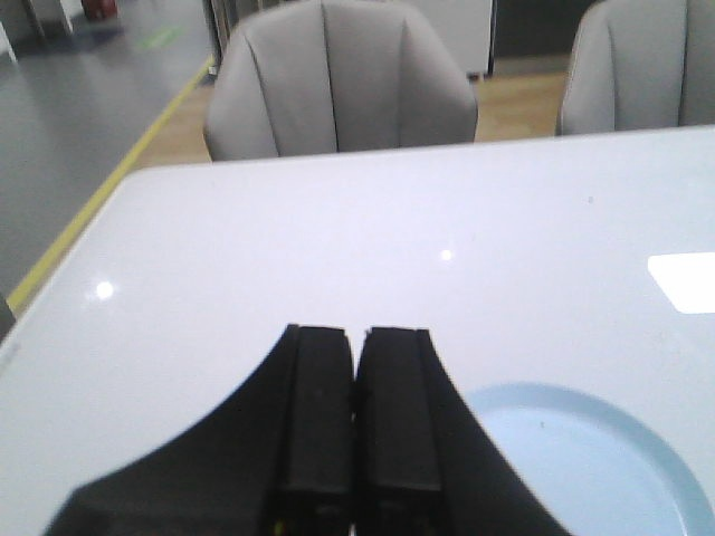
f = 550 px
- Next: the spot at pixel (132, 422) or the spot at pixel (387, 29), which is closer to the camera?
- the spot at pixel (132, 422)
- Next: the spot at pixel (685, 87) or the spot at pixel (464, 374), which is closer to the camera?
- the spot at pixel (464, 374)
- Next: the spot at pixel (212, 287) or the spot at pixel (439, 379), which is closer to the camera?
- the spot at pixel (439, 379)
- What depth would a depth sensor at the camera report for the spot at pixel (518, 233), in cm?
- 60.2cm
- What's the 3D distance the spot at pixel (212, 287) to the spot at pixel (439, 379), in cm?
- 49.4cm
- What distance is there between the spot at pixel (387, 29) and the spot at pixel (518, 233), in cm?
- 55.2cm
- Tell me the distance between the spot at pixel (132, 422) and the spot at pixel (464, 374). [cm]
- 26.4cm
